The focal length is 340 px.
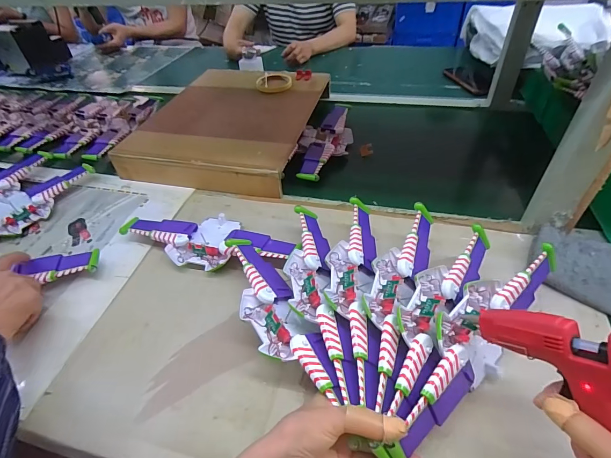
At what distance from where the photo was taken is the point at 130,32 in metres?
1.465

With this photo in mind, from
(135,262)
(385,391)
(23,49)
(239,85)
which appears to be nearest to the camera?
(385,391)

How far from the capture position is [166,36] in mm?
1615

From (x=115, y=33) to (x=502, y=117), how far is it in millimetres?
1491

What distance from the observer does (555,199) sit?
0.475 m

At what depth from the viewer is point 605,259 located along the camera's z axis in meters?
0.466

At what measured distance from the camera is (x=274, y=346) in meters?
0.377

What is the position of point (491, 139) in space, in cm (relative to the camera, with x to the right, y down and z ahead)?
(49.5, -24.0, 90.9)

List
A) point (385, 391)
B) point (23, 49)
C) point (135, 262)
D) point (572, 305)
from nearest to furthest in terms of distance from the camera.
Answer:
point (385, 391), point (572, 305), point (135, 262), point (23, 49)

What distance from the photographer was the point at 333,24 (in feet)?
4.388

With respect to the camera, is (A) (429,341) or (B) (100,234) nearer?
(A) (429,341)

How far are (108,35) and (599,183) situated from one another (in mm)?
1711

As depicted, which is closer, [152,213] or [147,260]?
[147,260]

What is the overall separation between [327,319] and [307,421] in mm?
108

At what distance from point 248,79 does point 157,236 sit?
1.777 ft

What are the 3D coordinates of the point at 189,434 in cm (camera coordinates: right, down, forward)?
(-12.4, 22.0, 36.5)

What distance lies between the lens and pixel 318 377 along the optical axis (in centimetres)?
34.8

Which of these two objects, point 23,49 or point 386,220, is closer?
point 386,220

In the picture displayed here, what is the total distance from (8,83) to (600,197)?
173.6 cm

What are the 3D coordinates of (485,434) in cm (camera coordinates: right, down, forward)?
(18.6, 21.3, 35.2)

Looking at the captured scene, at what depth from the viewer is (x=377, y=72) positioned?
104.7 cm

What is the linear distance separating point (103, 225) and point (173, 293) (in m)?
0.236

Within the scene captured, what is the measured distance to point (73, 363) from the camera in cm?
43.4
